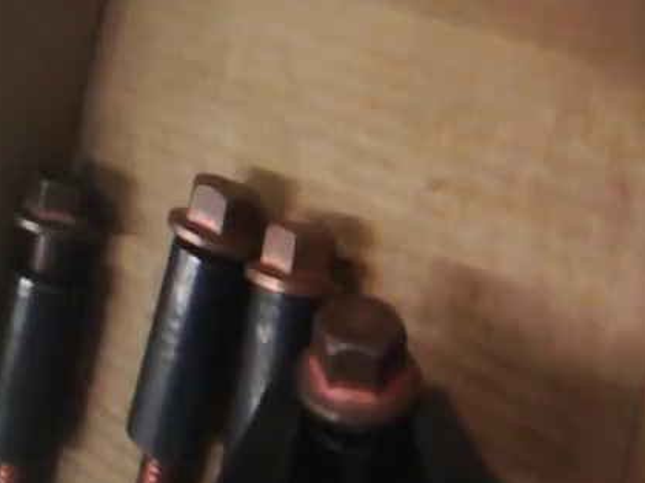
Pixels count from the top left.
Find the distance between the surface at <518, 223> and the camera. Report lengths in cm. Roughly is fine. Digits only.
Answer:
14
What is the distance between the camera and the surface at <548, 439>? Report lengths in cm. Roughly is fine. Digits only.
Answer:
14
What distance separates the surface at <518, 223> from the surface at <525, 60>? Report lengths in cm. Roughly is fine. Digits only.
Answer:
3
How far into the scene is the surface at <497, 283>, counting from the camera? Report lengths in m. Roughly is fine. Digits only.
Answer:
0.14
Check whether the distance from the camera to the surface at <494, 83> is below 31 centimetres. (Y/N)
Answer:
Y
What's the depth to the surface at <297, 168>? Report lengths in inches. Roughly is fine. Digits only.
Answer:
6
